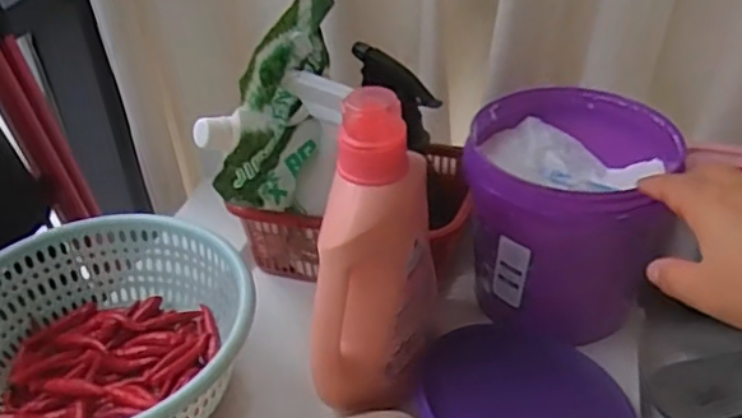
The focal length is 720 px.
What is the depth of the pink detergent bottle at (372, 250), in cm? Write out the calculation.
Opposite edges: (390, 90), (365, 412)
Physical size ≈ 22.0 cm
Apparent size = sqrt((390 - 365)^2 + (412 - 90)^2) = 323 px
Distance = focal length * physical size / apparent size = 720 * 22.0 / 323 = 49.0 cm
